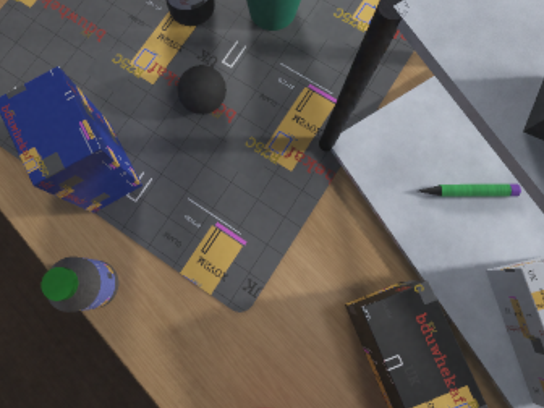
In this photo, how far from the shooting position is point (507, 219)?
0.59m

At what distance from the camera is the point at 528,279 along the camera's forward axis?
50.1 cm

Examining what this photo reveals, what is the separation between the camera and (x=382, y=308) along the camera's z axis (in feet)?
1.61

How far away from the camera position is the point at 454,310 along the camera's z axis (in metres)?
0.57

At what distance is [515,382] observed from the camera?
1.844ft

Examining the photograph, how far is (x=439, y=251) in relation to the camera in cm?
58.0

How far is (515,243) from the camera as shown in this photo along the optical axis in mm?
583

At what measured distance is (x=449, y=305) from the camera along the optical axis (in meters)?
0.57
